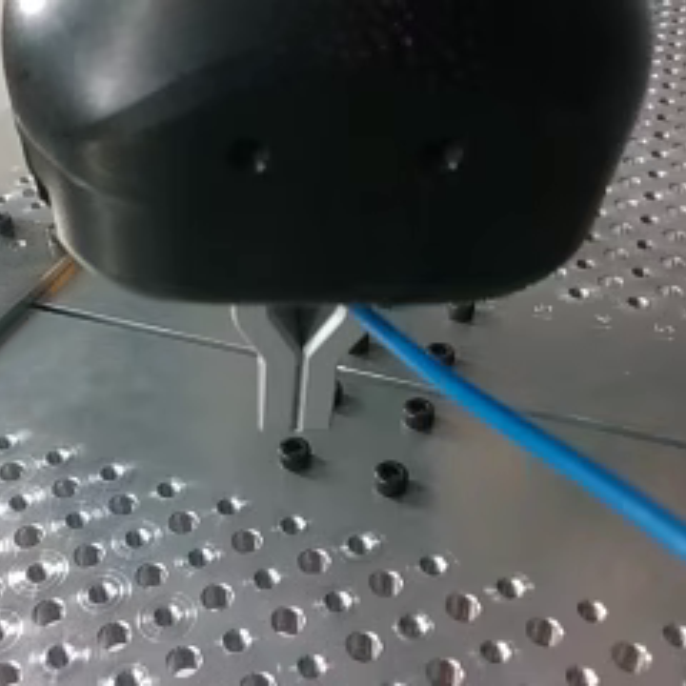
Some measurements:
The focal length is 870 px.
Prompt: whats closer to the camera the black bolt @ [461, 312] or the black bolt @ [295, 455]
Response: the black bolt @ [295, 455]

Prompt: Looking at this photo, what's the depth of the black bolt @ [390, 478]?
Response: 10.1 in

